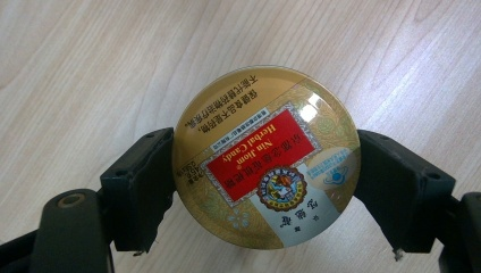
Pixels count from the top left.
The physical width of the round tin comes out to 68mm.
